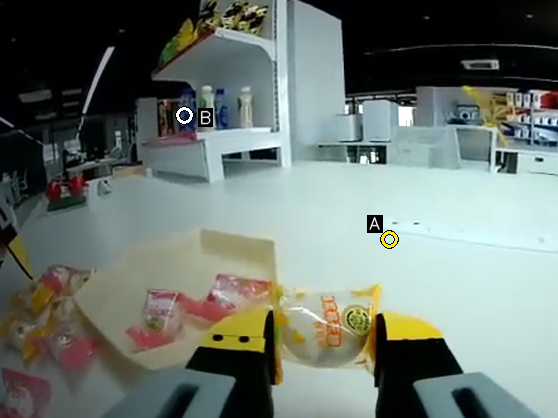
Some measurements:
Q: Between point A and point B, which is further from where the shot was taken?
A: Point B.
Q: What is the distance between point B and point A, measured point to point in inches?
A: 40.6 in.
